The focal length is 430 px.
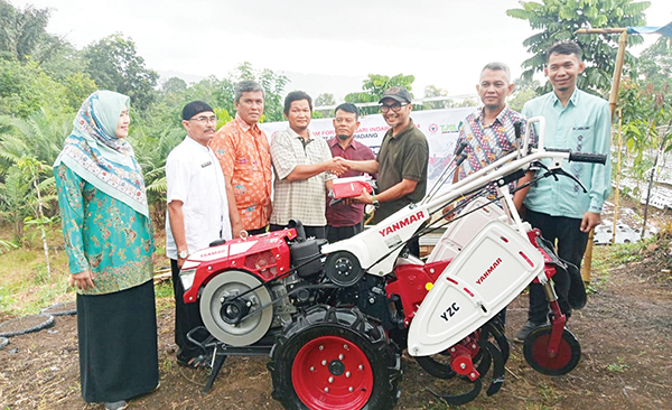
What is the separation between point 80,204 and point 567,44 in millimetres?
3355

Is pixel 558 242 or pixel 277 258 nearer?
pixel 277 258

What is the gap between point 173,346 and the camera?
11.8ft

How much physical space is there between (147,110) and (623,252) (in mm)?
24476

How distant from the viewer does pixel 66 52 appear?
28.1m

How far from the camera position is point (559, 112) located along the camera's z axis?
3.22 m

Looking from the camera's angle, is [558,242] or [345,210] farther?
[345,210]

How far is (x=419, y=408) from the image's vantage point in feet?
8.55

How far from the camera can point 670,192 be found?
34.9ft

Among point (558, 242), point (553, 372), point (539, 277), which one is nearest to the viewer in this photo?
point (539, 277)

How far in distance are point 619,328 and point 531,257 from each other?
2208 millimetres

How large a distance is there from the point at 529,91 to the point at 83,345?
51313 millimetres

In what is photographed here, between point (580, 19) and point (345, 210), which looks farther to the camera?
point (580, 19)

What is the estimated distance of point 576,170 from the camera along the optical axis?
316 cm

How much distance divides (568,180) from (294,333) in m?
2.25

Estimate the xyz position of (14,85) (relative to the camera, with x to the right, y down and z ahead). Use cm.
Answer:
(-1210, -448, 1625)

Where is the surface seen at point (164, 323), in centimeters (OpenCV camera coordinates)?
(-166, 114, 418)

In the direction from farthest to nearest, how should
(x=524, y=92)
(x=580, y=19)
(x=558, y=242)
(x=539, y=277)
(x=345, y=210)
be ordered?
(x=524, y=92) > (x=580, y=19) > (x=345, y=210) > (x=558, y=242) > (x=539, y=277)

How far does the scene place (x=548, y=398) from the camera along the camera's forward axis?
2705 millimetres

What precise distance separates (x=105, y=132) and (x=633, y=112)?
328 inches

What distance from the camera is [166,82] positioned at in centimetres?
5038

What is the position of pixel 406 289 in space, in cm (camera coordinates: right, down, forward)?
(42, 50, 258)

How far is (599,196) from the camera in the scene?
3004 millimetres
